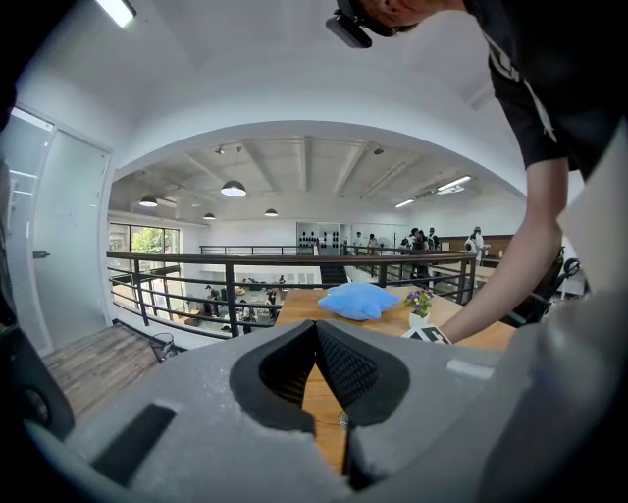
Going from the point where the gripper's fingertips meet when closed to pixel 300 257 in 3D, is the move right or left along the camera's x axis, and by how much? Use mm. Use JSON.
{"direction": "left", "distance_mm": 119}

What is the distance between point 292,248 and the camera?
6310mm

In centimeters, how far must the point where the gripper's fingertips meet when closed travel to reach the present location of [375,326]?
56.7

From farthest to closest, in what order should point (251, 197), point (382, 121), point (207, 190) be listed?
point (251, 197), point (207, 190), point (382, 121)

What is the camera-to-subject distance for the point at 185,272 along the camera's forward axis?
18.635 feet

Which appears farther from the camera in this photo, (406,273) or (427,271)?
(406,273)

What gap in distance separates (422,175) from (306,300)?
575.8cm

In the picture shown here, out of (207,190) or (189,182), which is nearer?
(189,182)

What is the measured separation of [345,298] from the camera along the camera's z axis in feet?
1.90

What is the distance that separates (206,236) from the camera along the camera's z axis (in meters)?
6.06

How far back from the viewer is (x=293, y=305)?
77.0cm

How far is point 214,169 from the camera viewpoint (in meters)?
3.96

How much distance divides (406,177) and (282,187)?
15.848 ft

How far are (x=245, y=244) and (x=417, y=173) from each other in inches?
285.03

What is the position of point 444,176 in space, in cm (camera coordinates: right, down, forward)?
(428.3, -235.9, 366.1)

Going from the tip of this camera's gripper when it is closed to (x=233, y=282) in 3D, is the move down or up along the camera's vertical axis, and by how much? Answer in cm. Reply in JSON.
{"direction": "down", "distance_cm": 23.7}

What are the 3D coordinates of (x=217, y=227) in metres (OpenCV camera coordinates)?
(-4.487, -0.947, 6.095)

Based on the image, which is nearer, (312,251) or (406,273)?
(406,273)

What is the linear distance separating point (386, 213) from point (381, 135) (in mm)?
5512

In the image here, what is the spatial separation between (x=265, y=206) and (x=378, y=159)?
4.70 metres

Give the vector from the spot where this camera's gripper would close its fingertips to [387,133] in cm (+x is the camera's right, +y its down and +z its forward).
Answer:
(68.4, -115.4, 101.7)

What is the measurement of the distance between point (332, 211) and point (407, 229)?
355.1 centimetres

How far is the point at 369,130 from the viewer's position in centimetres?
112.2

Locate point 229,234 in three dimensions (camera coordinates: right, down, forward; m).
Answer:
(-3.866, -0.617, 6.147)

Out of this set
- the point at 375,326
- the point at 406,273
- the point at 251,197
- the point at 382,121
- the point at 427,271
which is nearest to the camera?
the point at 375,326

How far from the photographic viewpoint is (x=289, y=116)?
1.04 metres

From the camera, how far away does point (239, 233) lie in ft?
20.30
